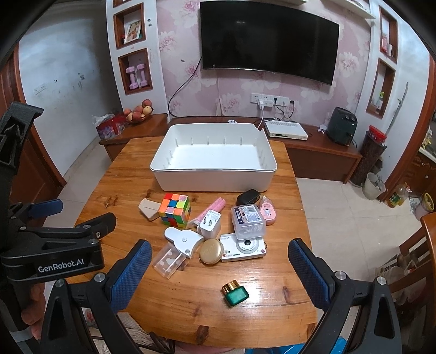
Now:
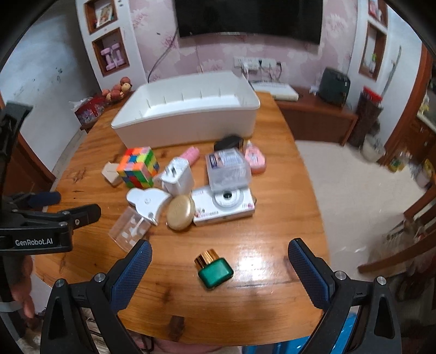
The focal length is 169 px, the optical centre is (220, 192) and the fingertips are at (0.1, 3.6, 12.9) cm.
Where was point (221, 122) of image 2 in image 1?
[244, 179]
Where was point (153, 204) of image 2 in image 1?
[189, 243]
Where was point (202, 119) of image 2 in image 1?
[229, 176]
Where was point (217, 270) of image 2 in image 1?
[238, 294]
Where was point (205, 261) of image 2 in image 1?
[230, 288]
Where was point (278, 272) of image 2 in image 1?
[278, 298]
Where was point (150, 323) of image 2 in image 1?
[181, 331]
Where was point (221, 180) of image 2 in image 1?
[244, 231]
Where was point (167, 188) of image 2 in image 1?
[202, 232]
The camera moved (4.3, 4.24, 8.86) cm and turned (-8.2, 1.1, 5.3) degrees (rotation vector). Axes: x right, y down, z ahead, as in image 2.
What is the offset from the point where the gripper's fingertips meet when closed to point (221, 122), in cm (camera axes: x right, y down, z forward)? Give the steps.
In image 1: (244, 179)
Lens distortion: too large to triangulate
Depth by eye ≈ 30.1 cm
Right of the camera ≈ 0.3 cm
Down from the camera ≈ -13.3 cm
From the fingertips = (right, down, depth) − fingertips = (0.3, -13.3, 30.1) − (0.1, 3.6, 12.9) = (0.2, -16.9, 17.2) cm
Between the fingers? no
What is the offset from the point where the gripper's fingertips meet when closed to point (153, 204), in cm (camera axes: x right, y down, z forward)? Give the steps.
In image 1: (189, 243)
Lens distortion: too large to triangulate
Depth by eye ≈ 24.8 cm
Right of the camera ≈ -10.4 cm
Down from the camera ≈ 1.8 cm
From the fingertips = (right, down, depth) − fingertips = (-10.4, 1.8, 24.8) − (0.1, 3.6, 12.9) = (-10.5, -1.8, 11.9) cm
Between the fingers? no
